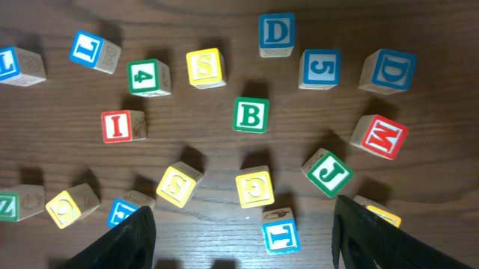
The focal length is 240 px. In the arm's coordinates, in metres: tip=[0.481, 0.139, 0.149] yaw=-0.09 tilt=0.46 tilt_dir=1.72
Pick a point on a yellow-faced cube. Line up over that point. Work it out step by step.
Yellow-faced cube: pixel (253, 180)
Going straight down, the gripper lands at: (253, 175)
Offset right in the picture ≈ 0.000 m
Offset up in the picture ≈ -0.005 m
Picture right, in the arm's axes = (cos(yaw), sin(yaw)) = (cos(-0.09), sin(-0.09)) = (0.996, -0.090)
Picture up, in the arm's axes = (-sin(yaw), cos(yaw)) = (0.090, 0.996)
Move = offset right · picture right + offset up · picture up = 0.000 · (0.996, -0.090) + (-0.005) · (0.090, 0.996) = (0.000, -0.005) m
New position = tip + move = (0.481, 0.139) + (0.000, -0.005) = (0.481, 0.134) m
Length of the move = √(0.000² + (-0.005)²) = 0.005 m
Lined up before the move (within 0.02 m)? 0.005 < 0.02, so yes
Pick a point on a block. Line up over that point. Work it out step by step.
Block: pixel (390, 66)
Going straight down, the gripper lands at: (253, 175)
Offset right in the picture ≈ 0.114 m
Offset up in the picture ≈ 0.094 m
Picture right, in the arm's axes = (cos(yaw), sin(yaw)) = (cos(-0.09), sin(-0.09)) = (0.996, -0.090)
Picture up, in the arm's axes = (-sin(yaw), cos(yaw)) = (0.090, 0.996)
Move = offset right · picture right + offset up · picture up = 0.114 · (0.996, -0.090) + 0.094 · (0.090, 0.996) = (0.122, 0.083) m
New position = tip + move = (0.481, 0.139) + (0.122, 0.083) = (0.603, 0.222) m
Length of the move = √(0.122² + 0.083²) = 0.148 m
Lined up before the move (within 0.02 m)? 0.148 ≥ 0.02, so no
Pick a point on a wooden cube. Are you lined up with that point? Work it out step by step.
Wooden cube: pixel (22, 197)
Going straight down, the gripper lands at: (253, 175)
Offset right in the picture ≈ -0.241 m
Offset up in the picture ≈ -0.031 m
Picture right, in the arm's axes = (cos(yaw), sin(yaw)) = (cos(-0.09), sin(-0.09)) = (0.996, -0.090)
Picture up, in the arm's axes = (-sin(yaw), cos(yaw)) = (0.090, 0.996)
Move = offset right · picture right + offset up · picture up = -0.241 · (0.996, -0.090) + (-0.031) · (0.090, 0.996) = (-0.243, -0.009) m
New position = tip + move = (0.481, 0.139) + (-0.243, -0.009) = (0.238, 0.130) m
Length of the move = √((-0.243)² + (-0.009)²) = 0.243 m
Lined up (within 0.02 m)? 0.243 ≥ 0.02, so no
